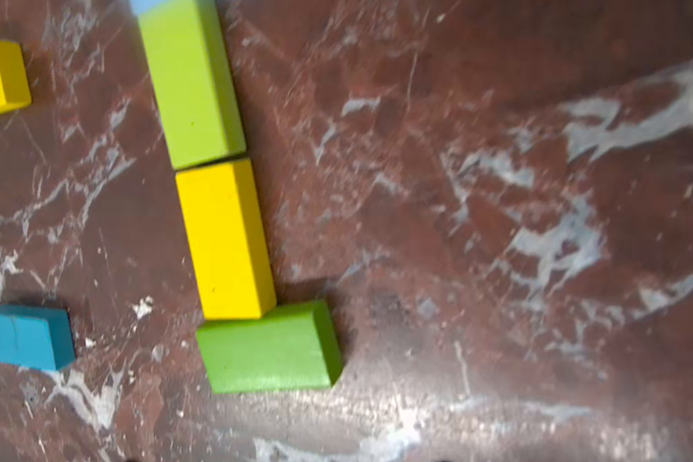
What's the range from the camera to the green brick at (278, 351)?
around 7.5 in
Would the green brick at (278, 351) make it through a 3 in-wide passage? Yes or no?
yes
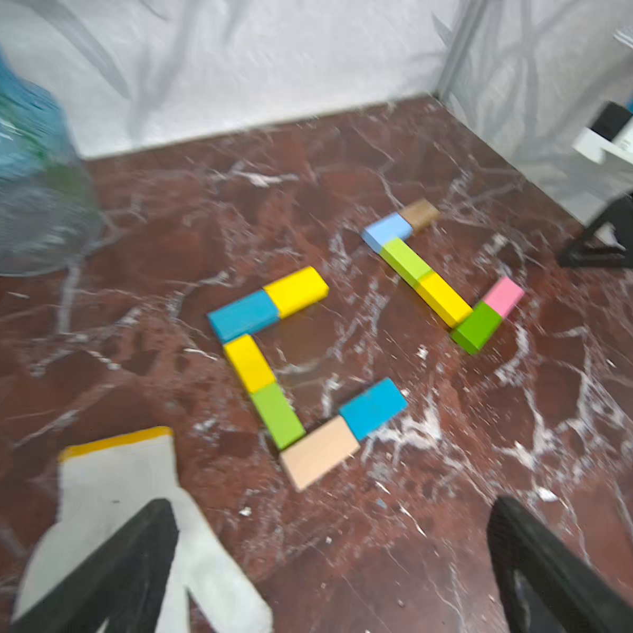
What's the range from the camera to the blue block at (381, 401)?
around 12.6 in
